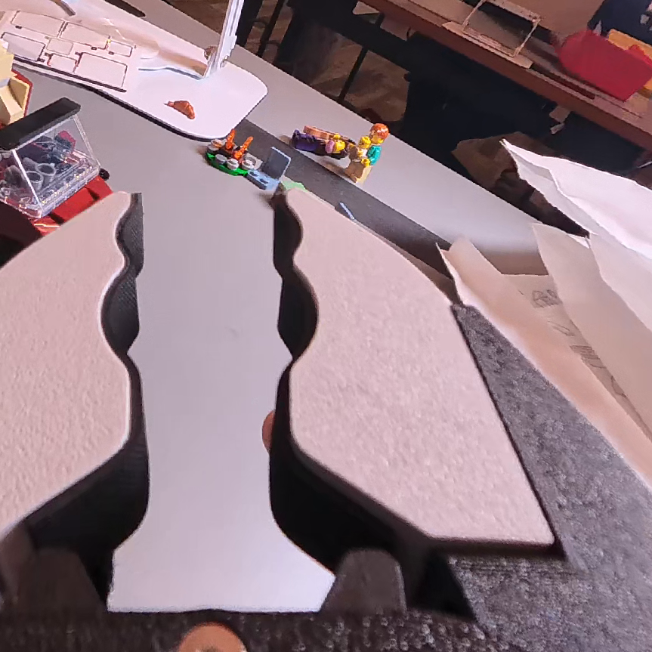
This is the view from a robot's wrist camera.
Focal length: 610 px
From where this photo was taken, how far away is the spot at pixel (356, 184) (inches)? I'd estimate 17.1 in.
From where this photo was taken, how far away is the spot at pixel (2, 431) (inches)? I'd estimate 2.7 in.
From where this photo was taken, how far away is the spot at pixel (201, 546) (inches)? I'd estimate 7.3 in.
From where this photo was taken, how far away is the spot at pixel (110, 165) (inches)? I'd estimate 12.0 in.
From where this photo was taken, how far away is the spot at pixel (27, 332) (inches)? I'd estimate 3.2 in.
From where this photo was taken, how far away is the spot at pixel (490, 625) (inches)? I'd estimate 2.5 in.
